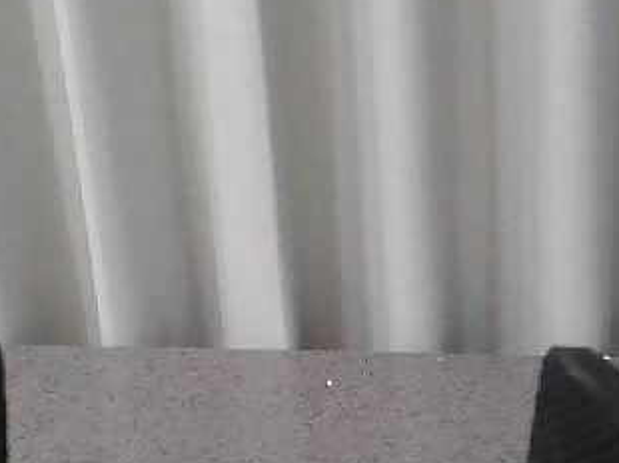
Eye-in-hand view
- the surface at x=288, y=262 → the surface at x=24, y=168 length (millimetres): 251
- lens-to-surface at x=28, y=306 distance (millimetres): 913
- the surface at x=260, y=40 depth value (millimetres): 745
- the surface at x=528, y=70 to the surface at x=204, y=16 dist (millimetres): 248
- foreground pick, the surface at x=24, y=168 vs the surface at x=528, y=70: surface at x=528, y=70
- the surface at x=346, y=190 distance to camera (millimetres): 815
